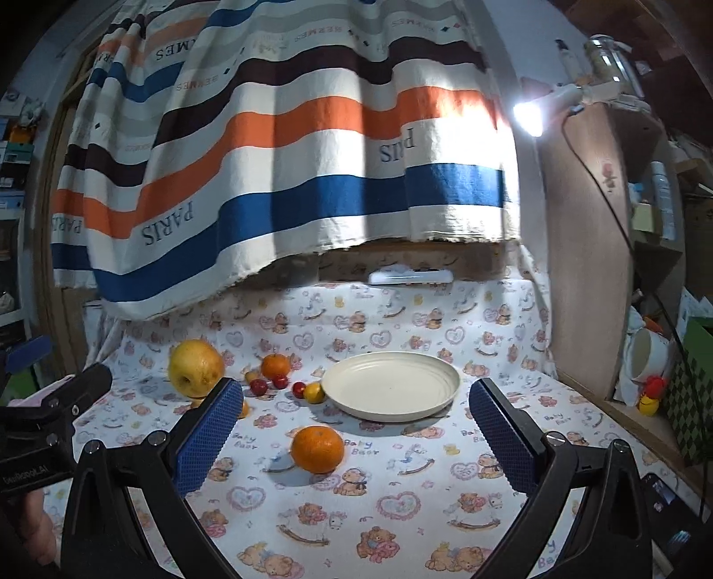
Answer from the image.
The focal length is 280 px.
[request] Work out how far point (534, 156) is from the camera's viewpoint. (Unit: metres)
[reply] 0.411
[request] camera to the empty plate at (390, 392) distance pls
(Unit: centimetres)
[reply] 37.2
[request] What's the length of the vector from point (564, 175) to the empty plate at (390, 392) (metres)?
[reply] 0.487
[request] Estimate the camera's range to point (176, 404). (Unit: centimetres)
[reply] 32.5
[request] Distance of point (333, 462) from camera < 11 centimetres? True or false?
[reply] false
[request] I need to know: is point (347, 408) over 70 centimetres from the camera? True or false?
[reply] false
